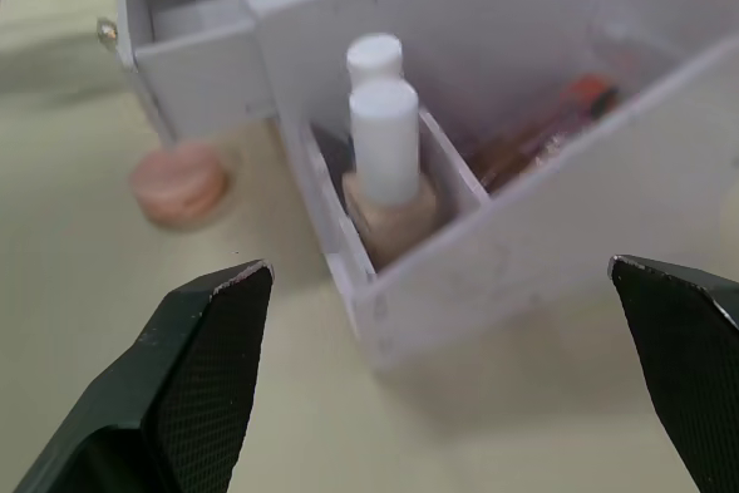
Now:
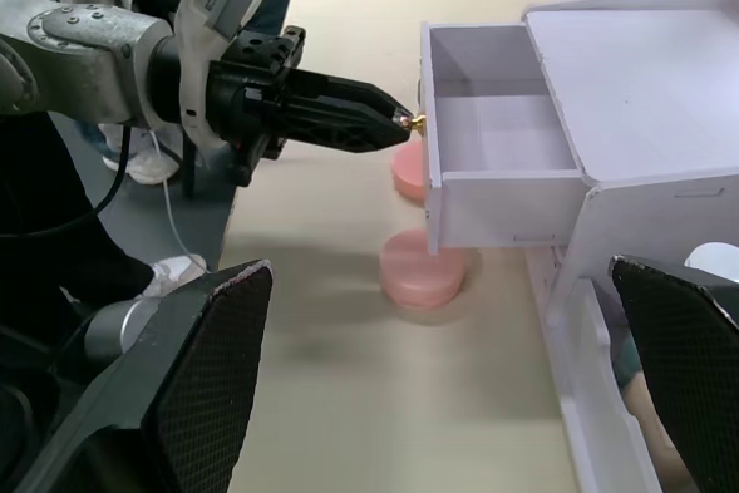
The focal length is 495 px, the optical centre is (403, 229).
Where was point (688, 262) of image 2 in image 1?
[347, 58]
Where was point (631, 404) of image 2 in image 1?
[349, 210]
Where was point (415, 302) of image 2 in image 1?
[176, 210]
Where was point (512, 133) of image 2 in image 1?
[225, 20]
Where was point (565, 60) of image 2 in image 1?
out of view
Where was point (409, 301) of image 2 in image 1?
[170, 211]
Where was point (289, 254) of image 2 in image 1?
[37, 207]
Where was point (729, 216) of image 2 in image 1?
[395, 23]
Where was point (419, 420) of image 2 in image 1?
hidden
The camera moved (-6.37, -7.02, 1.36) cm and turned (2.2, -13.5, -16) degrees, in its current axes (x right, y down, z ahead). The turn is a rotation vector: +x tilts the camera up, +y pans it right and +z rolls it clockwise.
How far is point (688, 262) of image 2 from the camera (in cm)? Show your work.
In image 1: (347, 58)
Lens distortion: small
Without the rotation = (347, 58) rotated by (-2.2, 13.5, 16) degrees = (510, 84)
Parallax in x = 510 − 688 = -178 px
Pixels from centre = 510 − 403 = 107 px
Depth = (focal length × move right − pixels from centre × move ahead) ÷ parallax = (495 × (-6.37) − 107 × 1.36) ÷ (-178) = (-3153.15 − 145.52) ÷ (-178) = -3298.67 ÷ (-178) = 18.5 cm
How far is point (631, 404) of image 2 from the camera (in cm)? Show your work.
In image 1: (349, 210)
Lens distortion: small
Without the rotation = (349, 210) rotated by (-2.2, 13.5, 16) degrees = (469, 231)
Parallax in y = 231 − 404 = -173 px
Pixels from centre = 231 − 229 = 2 px
Depth = (focal length × move down − pixels from centre × move ahead) ÷ parallax = (495 × (-7.02) − 2 × 1.36) ÷ (-173) = (-3474.9 − 2.72) ÷ (-173) = -3477.62 ÷ (-173) = 20.1 cm
